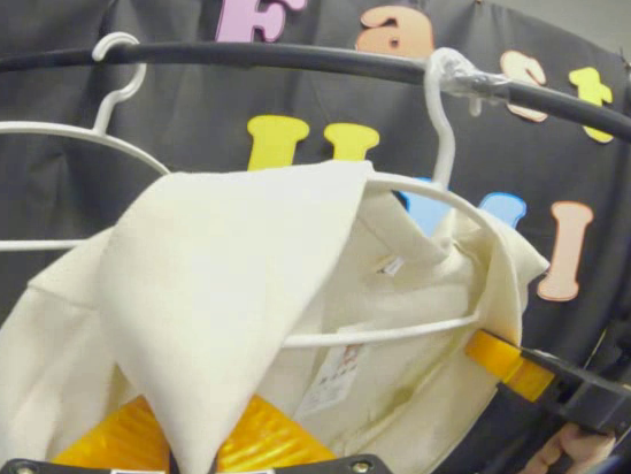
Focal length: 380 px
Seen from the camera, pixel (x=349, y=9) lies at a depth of 0.862 meters.
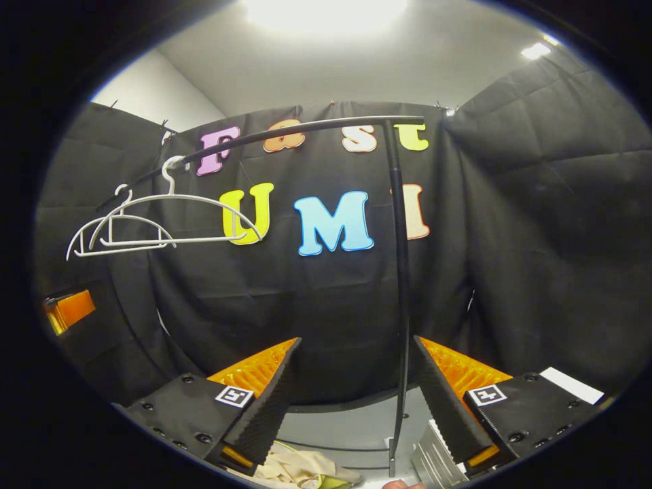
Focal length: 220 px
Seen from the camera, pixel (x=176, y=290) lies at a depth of 0.962 meters.
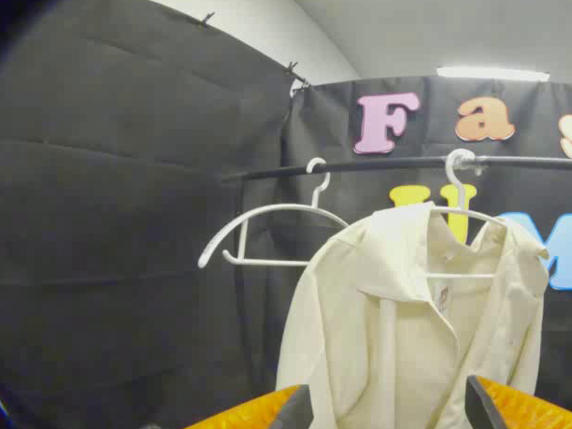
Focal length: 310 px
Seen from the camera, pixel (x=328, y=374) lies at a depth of 0.310 meters.
